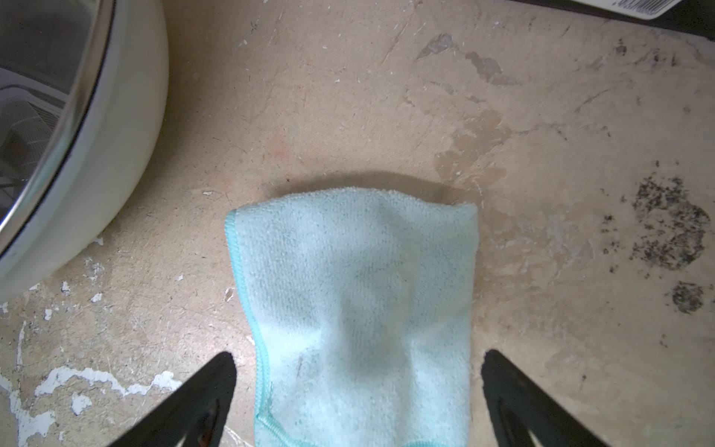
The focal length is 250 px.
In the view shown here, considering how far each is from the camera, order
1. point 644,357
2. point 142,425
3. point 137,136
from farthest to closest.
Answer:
point 644,357 > point 137,136 > point 142,425

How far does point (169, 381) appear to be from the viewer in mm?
177

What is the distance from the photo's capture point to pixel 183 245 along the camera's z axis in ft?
0.604

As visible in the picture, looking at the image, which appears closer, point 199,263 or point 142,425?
point 142,425

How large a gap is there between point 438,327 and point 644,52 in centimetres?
23.1

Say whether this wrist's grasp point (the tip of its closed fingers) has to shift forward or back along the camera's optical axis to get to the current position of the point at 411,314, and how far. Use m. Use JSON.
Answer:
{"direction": "forward", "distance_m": 0.052}

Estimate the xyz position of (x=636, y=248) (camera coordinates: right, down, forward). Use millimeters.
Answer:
(186, 16, 165)

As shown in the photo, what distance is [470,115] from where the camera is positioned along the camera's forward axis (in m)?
0.179

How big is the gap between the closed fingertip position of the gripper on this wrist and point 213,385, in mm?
49

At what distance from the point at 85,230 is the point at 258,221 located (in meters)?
0.087

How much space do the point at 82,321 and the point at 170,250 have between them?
0.266 ft

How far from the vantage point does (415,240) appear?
0.151m

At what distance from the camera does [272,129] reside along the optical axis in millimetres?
187

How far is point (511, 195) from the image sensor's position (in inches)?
6.81

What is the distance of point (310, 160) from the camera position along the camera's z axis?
183 mm

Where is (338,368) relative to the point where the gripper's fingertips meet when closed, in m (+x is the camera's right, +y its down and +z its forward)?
(-0.010, 0.024, 0.043)

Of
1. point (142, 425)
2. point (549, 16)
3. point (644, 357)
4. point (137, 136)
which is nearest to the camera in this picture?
point (142, 425)

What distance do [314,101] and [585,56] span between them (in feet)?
0.646

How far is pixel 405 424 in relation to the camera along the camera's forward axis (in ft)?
0.470

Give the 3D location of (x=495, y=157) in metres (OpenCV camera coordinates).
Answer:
(0.098, -0.043, 0.176)

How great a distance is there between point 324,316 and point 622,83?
250 millimetres

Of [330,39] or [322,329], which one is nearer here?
[322,329]

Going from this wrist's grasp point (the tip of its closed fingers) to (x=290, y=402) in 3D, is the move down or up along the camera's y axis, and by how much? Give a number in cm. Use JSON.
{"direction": "down", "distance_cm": 4.9}

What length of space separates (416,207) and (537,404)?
3.88 inches

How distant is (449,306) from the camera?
0.496 ft

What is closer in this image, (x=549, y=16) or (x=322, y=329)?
(x=322, y=329)

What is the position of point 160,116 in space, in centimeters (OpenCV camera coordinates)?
(-11.9, -6.0, 15.2)
